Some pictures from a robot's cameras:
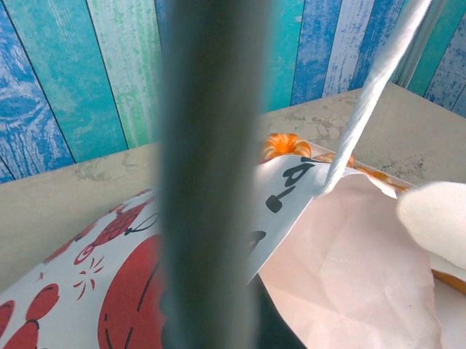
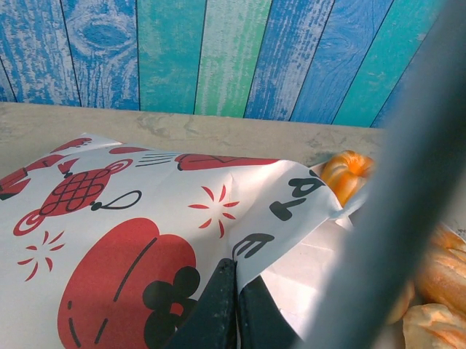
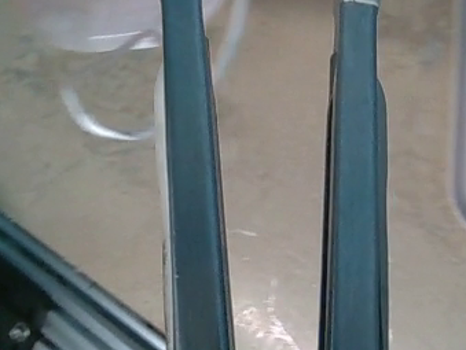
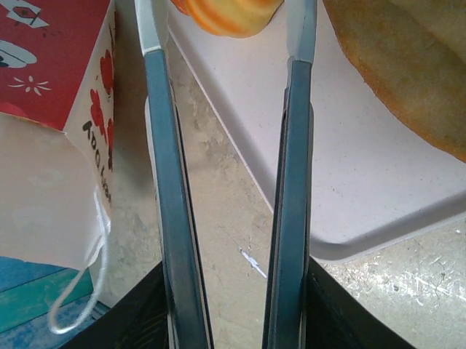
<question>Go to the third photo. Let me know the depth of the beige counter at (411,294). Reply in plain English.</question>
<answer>31.8 centimeters or so.</answer>
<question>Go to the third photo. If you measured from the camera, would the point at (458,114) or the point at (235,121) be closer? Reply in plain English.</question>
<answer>The nearer one is the point at (458,114).</answer>
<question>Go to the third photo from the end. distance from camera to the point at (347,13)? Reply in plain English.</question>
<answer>I'd say 43.9 centimeters.</answer>
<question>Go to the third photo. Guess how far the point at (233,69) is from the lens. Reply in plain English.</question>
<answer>39.2 centimeters or so.</answer>
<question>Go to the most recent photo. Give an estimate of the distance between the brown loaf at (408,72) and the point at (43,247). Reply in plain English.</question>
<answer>Estimated: 34.6 centimeters.</answer>
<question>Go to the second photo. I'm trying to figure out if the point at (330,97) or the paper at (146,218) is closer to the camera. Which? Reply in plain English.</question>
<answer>The paper at (146,218), by the look of it.</answer>
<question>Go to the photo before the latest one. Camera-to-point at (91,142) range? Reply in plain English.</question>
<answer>Around 44.8 centimeters.</answer>
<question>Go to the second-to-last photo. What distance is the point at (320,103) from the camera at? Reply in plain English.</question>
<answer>I'd estimate 35.8 centimeters.</answer>
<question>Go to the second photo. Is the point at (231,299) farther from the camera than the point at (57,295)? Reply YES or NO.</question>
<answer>NO</answer>
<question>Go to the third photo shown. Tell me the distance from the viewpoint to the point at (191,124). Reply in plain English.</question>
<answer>That's 8.7 centimeters.</answer>
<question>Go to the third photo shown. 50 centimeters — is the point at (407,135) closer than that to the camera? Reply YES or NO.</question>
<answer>YES</answer>
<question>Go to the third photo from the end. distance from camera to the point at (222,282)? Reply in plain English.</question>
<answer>I'd estimate 7.8 centimeters.</answer>
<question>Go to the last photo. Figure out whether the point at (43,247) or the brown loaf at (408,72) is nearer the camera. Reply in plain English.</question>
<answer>I'd say the brown loaf at (408,72).</answer>
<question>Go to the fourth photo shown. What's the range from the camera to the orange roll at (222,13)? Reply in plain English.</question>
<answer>Approximately 14.5 centimeters.</answer>
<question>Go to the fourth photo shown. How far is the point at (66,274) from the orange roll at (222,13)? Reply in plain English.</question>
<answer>Approximately 73.3 centimeters.</answer>
